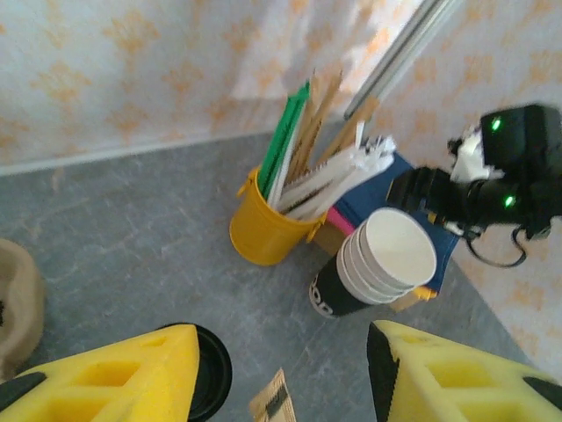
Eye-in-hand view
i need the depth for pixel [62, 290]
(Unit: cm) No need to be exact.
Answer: About 36 cm.
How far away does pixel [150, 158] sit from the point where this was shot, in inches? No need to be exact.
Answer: Roughly 19 in from the viewpoint.
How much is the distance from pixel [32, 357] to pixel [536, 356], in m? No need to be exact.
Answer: About 0.76 m.
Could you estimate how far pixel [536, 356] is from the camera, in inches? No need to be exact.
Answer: 24 in or so.
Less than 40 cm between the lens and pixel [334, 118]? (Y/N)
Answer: N
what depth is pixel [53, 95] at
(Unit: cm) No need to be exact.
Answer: The camera is 38 cm from pixel [53, 95].
